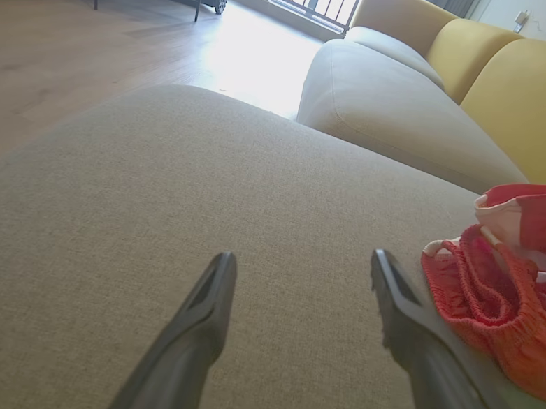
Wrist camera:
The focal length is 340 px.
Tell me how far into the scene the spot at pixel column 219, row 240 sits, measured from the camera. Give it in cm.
24.7 centimeters
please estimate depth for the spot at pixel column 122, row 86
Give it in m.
1.295 meters
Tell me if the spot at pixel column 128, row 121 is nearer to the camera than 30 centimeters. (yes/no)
No
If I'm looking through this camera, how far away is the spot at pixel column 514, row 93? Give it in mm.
1176 millimeters
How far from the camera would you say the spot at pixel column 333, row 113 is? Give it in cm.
75.3 centimeters
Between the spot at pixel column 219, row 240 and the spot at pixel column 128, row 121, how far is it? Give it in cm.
19.0 centimeters
